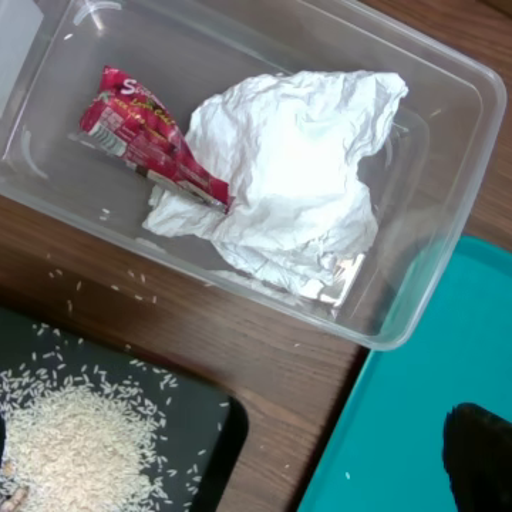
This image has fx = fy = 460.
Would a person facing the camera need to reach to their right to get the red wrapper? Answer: yes
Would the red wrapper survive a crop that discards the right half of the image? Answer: yes
